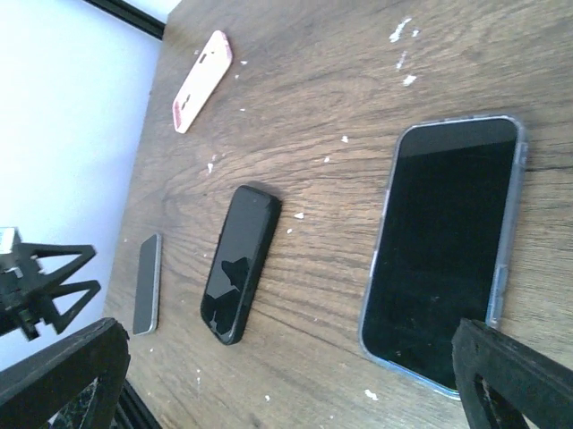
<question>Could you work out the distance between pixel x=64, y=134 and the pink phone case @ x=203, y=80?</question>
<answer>37.4 centimetres</answer>
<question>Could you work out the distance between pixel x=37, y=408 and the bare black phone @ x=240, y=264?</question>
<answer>27.5 centimetres</answer>
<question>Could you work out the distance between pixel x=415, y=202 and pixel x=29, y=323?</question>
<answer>43.9 centimetres</answer>
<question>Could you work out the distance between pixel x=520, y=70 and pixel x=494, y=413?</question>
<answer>18.6 centimetres</answer>
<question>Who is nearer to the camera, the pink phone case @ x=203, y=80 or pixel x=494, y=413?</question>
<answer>pixel x=494, y=413</answer>
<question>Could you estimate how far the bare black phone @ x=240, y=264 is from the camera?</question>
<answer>33.7 centimetres</answer>
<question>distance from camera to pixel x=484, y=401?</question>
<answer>8.2 centimetres</answer>
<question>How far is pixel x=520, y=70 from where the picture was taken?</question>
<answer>19.0 centimetres</answer>
